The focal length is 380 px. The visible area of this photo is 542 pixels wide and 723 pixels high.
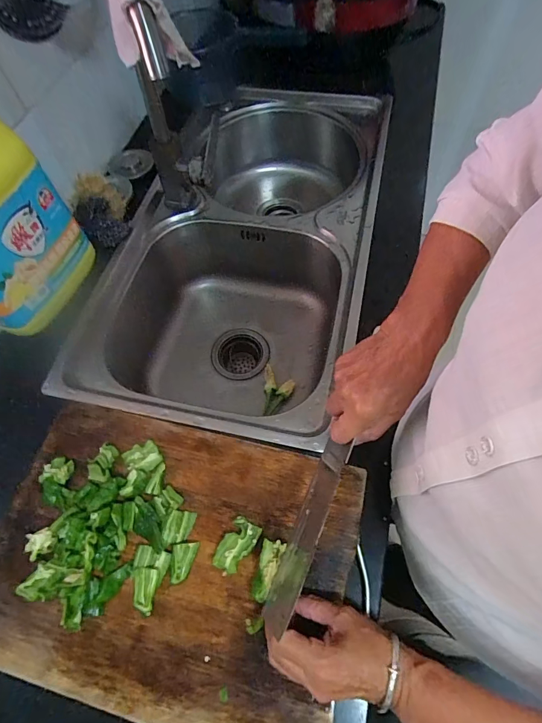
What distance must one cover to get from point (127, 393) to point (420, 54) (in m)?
1.058

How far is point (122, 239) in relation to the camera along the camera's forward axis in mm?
632

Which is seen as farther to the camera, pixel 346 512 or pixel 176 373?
pixel 176 373

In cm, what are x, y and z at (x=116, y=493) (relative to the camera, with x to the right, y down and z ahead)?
(-16.9, 14.4, 41.4)

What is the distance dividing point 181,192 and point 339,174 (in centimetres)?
41.2

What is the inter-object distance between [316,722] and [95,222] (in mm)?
671

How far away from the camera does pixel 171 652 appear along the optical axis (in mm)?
359

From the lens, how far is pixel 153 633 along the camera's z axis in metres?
0.367

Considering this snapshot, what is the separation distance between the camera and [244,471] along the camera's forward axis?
43.0cm

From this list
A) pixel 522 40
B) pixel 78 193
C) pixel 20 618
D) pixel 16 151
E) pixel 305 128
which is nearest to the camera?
pixel 20 618

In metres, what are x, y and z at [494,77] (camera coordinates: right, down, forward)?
(0.567, -0.720, 0.964)

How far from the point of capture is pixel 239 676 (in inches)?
13.71

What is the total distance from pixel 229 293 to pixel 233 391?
0.206m

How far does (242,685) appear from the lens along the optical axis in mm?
345

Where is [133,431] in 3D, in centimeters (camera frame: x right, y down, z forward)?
(-16.7, 8.5, 46.2)

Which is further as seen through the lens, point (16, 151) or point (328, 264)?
point (328, 264)

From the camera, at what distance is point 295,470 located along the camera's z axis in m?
0.427

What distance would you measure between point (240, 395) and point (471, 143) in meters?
0.987

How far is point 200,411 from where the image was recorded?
0.502 metres

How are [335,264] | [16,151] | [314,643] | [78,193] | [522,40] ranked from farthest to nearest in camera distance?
[522,40] > [335,264] > [78,193] > [16,151] > [314,643]

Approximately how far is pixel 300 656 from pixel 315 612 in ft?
0.157

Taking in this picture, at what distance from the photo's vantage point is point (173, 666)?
0.353 meters

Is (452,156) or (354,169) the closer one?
(354,169)
